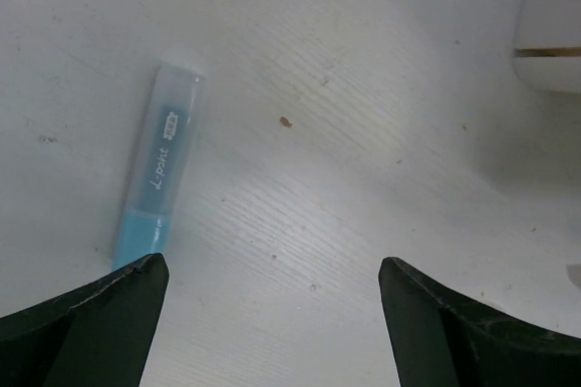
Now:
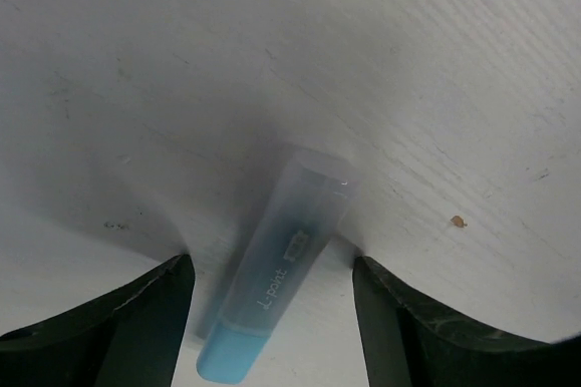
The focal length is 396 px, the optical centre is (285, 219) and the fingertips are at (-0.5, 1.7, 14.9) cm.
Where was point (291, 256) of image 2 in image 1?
[169, 135]
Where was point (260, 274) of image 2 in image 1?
[149, 157]
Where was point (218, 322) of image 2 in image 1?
[125, 216]
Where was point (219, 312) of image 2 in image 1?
[125, 207]
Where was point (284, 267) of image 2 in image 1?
[165, 146]
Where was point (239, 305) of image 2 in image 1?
[136, 191]
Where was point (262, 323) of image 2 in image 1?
[156, 205]
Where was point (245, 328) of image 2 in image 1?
[144, 212]
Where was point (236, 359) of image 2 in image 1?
[140, 243]
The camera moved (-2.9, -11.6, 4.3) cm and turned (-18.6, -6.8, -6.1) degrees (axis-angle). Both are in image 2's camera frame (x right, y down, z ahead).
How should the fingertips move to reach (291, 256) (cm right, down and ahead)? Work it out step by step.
In image 1: (169, 135)
Lens distortion: small
With the camera's turn undone = (169, 135) rotated by (18.6, 6.8, 6.1) degrees = (224, -21)
Shift in y = -21 - 256 = -277 px
Pixels from centre = -21 - 219 = -240 px
Depth = (focal length * move down - pixels from centre * move ahead) / shift = (396 * (-11.6) - (-240) * 4.3) / (-277) = (-4593.6 - (-1032)) / (-277) = -3561.6 / (-277) = 12.9 cm
Right of the camera = (x - centre x) * depth / focal length = (291 - 285) * 12.9 / 396 = 0.2 cm
Down from the camera = (y - centre y) * depth / focal length = (256 - 219) * 12.9 / 396 = 1.2 cm
From the fingertips = (right, down, depth) - fingertips = (0.2, 1.2, 12.9) - (-0.5, 1.7, 14.9) = (0.7, -0.5, -2.0) cm
Between the fingers? no
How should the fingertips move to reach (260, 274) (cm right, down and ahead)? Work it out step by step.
In image 1: (149, 157)
Lens distortion: small
With the camera's turn undone = (149, 157) rotated by (18.6, 6.8, 6.1) degrees = (202, 4)
Shift in y = 4 - 274 = -270 px
Pixels from centre = 4 - 219 = -215 px
Depth = (focal length * move down - pixels from centre * move ahead) / shift = (396 * (-11.6) - (-215) * 4.3) / (-270) = (-4593.6 - (-924.5)) / (-270) = -3669.1 / (-270) = 13.6 cm
Right of the camera = (x - centre x) * depth / focal length = (260 - 285) * 13.6 / 396 = -0.9 cm
Down from the camera = (y - centre y) * depth / focal length = (274 - 219) * 13.6 / 396 = 1.9 cm
From the fingertips = (right, down, depth) - fingertips = (-0.9, 1.9, 13.6) - (-0.5, 1.7, 14.9) = (-0.4, 0.2, -1.3) cm
Between the fingers? yes
